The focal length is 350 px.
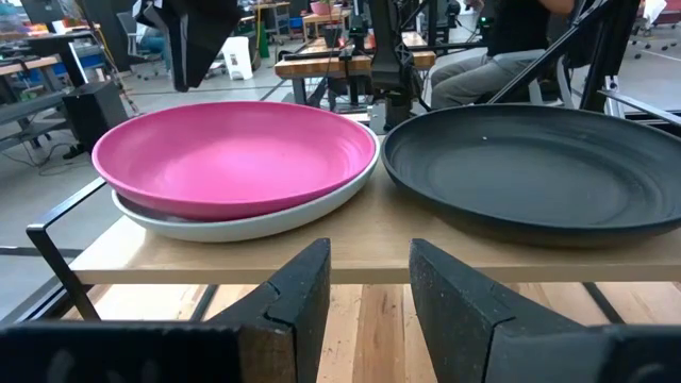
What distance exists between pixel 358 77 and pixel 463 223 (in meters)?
1.731

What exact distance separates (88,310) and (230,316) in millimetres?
222

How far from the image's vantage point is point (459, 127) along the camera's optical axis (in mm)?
324

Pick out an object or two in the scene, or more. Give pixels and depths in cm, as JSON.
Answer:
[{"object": "dark plate", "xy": [532, 169], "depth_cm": 27.1}, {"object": "pale mint-white plate", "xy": [266, 221], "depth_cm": 19.3}, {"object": "light-wood shelf", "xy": [351, 250], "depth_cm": 20.2}, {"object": "pink plate", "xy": [235, 154], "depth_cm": 30.5}]

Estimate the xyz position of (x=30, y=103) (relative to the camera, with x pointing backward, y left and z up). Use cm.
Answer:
(-311.4, 285.2, 82.6)

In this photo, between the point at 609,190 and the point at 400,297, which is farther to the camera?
the point at 400,297

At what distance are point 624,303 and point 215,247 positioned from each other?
379mm

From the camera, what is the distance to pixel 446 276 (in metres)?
0.077

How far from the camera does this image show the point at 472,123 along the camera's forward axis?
32.6cm

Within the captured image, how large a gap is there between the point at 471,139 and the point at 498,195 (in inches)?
3.61

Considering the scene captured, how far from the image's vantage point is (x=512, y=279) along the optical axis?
0.184 m

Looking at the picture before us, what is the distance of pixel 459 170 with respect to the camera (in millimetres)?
279

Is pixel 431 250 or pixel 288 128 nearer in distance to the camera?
pixel 431 250

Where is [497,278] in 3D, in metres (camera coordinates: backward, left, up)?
(-0.185, -0.083, -0.045)

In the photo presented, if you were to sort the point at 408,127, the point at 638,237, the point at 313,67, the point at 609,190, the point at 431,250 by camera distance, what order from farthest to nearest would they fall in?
the point at 313,67
the point at 408,127
the point at 609,190
the point at 638,237
the point at 431,250

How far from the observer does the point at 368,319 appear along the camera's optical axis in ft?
1.124

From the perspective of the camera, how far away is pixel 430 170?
0.910ft

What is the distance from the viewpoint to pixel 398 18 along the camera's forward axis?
604 mm
